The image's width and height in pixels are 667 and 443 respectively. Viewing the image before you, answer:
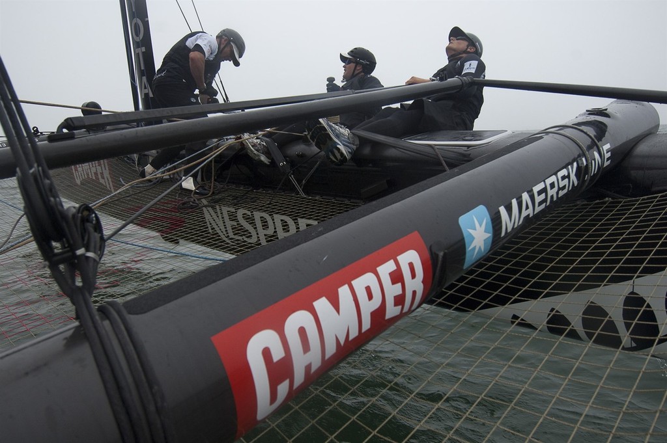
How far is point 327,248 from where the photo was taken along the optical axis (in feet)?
2.68

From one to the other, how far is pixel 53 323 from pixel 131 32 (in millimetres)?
2938

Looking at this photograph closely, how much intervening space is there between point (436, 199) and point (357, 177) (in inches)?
53.9

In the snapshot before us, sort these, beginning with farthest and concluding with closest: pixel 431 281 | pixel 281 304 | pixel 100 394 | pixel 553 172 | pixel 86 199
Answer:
pixel 86 199 > pixel 553 172 > pixel 431 281 > pixel 281 304 > pixel 100 394

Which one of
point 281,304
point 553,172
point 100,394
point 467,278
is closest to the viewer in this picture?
point 100,394

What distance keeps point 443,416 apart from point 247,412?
2.83 ft

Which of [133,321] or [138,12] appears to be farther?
[138,12]

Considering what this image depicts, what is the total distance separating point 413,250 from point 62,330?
1.99 feet

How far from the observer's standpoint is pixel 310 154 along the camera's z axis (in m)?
2.58

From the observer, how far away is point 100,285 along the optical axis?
248cm

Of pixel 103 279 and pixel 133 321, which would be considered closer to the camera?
pixel 133 321

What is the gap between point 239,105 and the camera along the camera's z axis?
4.19ft

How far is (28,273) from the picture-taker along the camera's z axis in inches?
113

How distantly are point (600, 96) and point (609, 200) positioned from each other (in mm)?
460

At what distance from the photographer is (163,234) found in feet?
9.83

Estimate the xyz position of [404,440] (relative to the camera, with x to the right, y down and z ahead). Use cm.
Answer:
(19, 57, 121)

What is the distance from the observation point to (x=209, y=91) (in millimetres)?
3510

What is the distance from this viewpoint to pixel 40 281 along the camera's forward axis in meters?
2.72

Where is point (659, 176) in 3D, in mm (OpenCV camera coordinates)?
(1309, -180, 1848)

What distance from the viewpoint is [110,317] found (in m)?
0.56

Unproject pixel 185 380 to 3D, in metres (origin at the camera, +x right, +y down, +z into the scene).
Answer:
(-0.18, 0.20, 0.57)

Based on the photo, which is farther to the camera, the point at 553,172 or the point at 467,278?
the point at 467,278

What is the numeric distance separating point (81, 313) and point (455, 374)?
4.26 feet
